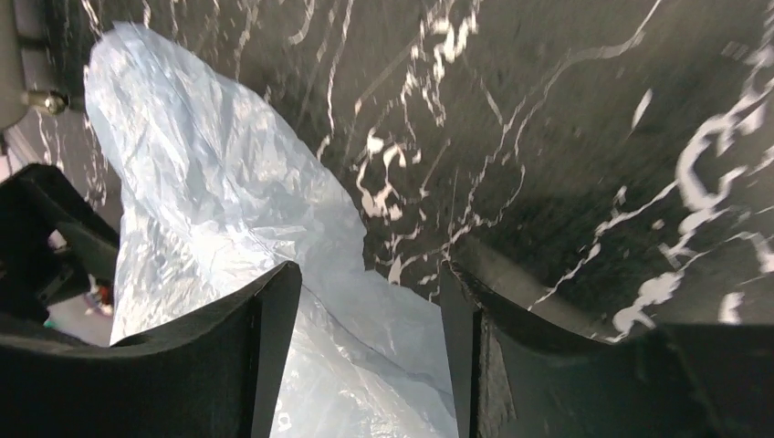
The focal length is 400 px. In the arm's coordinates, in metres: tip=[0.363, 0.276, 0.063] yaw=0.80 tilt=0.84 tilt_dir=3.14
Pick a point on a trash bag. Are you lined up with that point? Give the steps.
Trash bag: pixel (237, 205)
Going straight down, the gripper lands at: (430, 236)
Offset right in the image: about -0.078 m
Offset up in the image: about 0.014 m
Image right, in the arm's axes = (cos(yaw), sin(yaw)) = (cos(0.80), sin(0.80)) = (0.697, 0.717)
Image up, in the arm's axes = (-sin(yaw), cos(yaw)) = (-0.717, 0.697)
Move = offset right * image right + offset up * image up = -0.078 * (0.697, 0.717) + 0.014 * (-0.717, 0.697) = (-0.064, -0.046) m
Target = tip + move = (0.363, 0.276) + (-0.064, -0.046) = (0.299, 0.230) m
Length of the move = sqrt((-0.064)^2 + (-0.046)^2) = 0.079 m
Lined up (within 0.02 m)? 0.079 >= 0.02, so no
